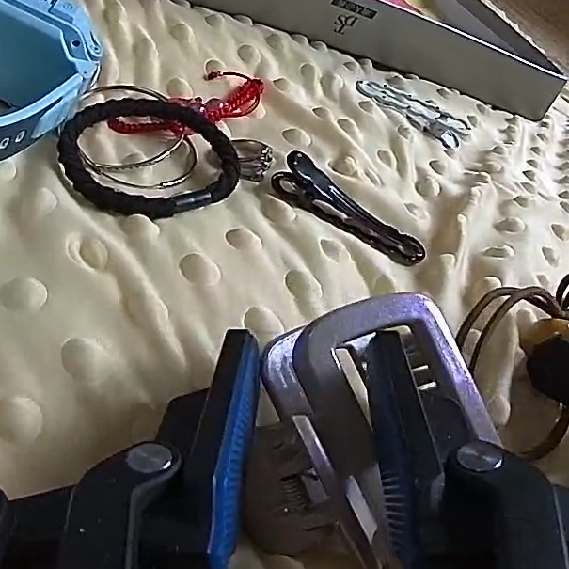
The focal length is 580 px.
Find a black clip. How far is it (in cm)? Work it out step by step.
Pixel: (302, 184)
Opposite edges: (286, 171), (409, 264)
Apparent span = √((409 - 286)² + (264 - 171)²) = 154 px
Real span ≈ 5.1 cm
Distance from the camera = focal length · real span / apparent span = 580 · 5.1 / 154 = 19.2 cm
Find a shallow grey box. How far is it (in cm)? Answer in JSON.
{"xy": [474, 53], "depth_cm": 30.1}
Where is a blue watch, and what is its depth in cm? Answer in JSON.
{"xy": [9, 39], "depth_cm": 15.3}
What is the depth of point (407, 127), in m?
0.265
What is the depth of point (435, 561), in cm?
6.5
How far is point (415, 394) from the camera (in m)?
0.098
